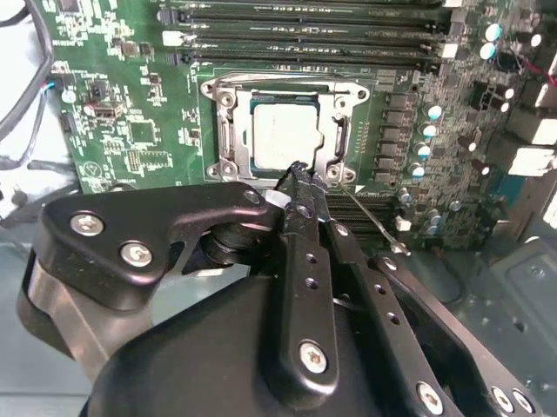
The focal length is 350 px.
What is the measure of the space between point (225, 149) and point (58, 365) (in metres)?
0.15

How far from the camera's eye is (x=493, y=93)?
20.9cm

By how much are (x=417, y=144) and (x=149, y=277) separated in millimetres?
205

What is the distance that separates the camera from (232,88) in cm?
20.5

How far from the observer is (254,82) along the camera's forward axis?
206 millimetres

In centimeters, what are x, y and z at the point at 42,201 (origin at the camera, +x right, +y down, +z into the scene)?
(-18.0, -0.4, 26.2)

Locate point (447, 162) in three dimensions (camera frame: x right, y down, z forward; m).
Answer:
(0.117, -0.031, 0.235)

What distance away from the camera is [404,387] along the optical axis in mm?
64

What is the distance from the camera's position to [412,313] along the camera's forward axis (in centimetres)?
10.2

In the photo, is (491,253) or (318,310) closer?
(318,310)

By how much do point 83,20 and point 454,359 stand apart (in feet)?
0.77

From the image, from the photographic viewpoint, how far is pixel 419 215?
0.26 metres

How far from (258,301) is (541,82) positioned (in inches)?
8.50

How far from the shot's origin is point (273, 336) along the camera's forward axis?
0.220 ft

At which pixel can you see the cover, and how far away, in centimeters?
(341, 130), 21.8 centimeters

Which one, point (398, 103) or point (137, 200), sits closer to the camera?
point (137, 200)

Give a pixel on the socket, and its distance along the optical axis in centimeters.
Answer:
(244,143), 22.2 centimeters

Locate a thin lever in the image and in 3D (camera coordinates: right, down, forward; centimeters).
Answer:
(383, 230), at (7.8, 1.7, 25.2)

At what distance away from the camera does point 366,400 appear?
0.218ft

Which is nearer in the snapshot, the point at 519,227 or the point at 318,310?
the point at 318,310
